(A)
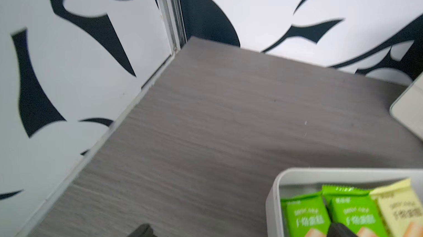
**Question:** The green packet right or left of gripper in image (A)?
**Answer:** Right

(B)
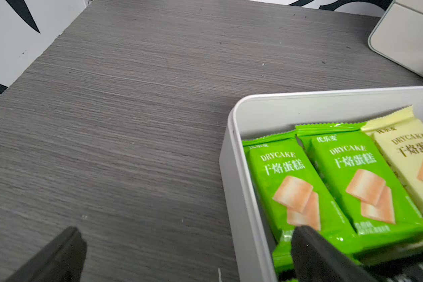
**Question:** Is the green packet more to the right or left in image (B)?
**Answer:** Right

